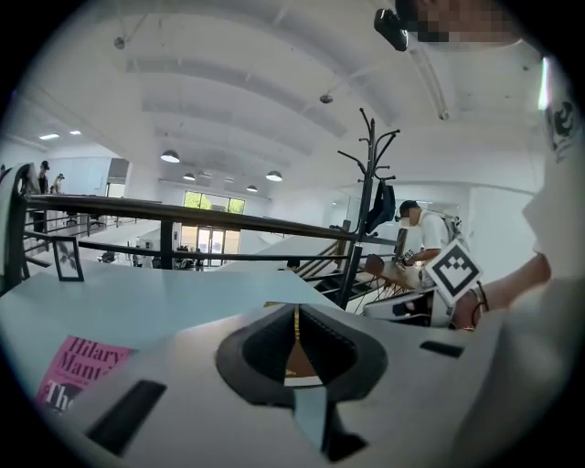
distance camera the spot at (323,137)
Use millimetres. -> From the lens, the spot at (323,137) is about 3504 millimetres away.
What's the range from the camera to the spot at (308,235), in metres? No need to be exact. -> From the viewpoint of this photo, the spot at (308,235) is 0.94 metres away.
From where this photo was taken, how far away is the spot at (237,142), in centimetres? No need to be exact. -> From where the picture was taken, the spot at (237,142) is about 389 centimetres away.
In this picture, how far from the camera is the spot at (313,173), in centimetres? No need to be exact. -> Relative to the camera, the spot at (313,173) sits at a depth of 436 centimetres.
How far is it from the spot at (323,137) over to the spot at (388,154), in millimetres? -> Measured point to point, the spot at (323,137) and the spot at (388,154) are 2028 millimetres apart.
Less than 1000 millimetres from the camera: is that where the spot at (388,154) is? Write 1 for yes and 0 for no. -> 0
